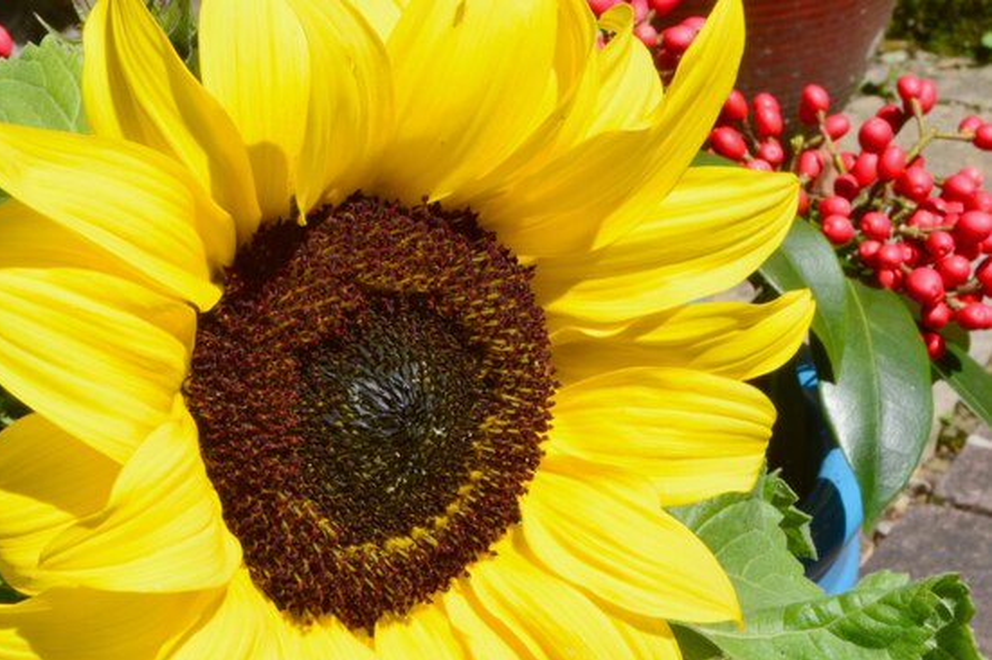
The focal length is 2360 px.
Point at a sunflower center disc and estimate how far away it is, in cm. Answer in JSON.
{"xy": [369, 405], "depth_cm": 61.6}
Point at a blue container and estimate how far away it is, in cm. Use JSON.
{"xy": [830, 504], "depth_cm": 95.5}
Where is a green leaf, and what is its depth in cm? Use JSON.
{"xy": [823, 651], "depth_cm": 65.6}
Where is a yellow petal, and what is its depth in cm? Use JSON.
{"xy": [110, 200], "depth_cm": 52.6}
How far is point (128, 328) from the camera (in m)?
0.536
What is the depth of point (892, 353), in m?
0.913
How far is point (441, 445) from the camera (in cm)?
63.4
